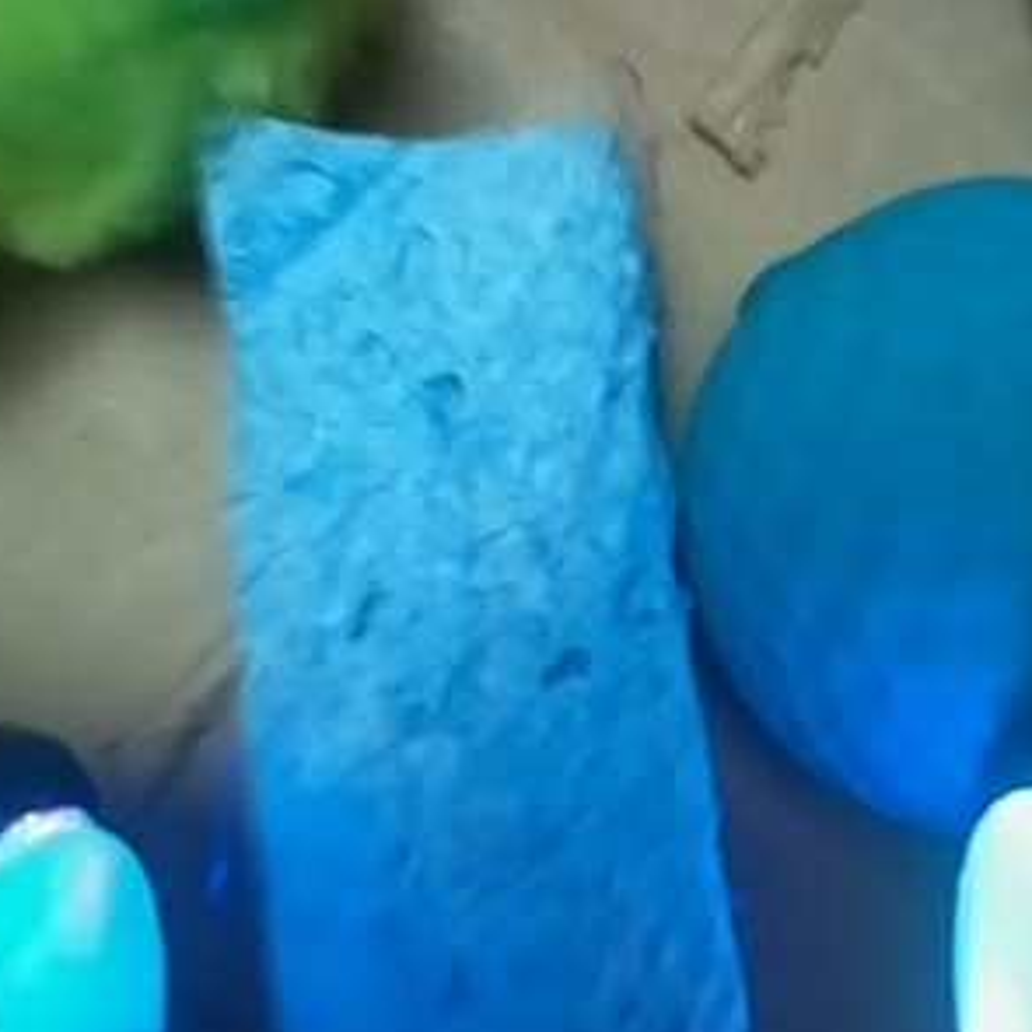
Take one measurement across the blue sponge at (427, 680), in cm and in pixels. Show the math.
True size ≈ 2.4 cm
Endpoints: (247, 702), (689, 650)
Size in the image = sqrt((689 - 247)^2 + (702 - 650)^2) = 445 px
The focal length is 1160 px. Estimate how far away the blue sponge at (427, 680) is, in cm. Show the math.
Distance from the camera = focal length * true size / size in the image = 1160 * 2.4 / 445 = 6.3 cm
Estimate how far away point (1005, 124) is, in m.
0.09
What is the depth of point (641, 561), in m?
0.06
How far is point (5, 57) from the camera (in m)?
0.06
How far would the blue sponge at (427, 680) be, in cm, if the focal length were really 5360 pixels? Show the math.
Distance from the camera = focal length * true size / size in the image = 5360 * 2.4 / 445 = 28.9 cm
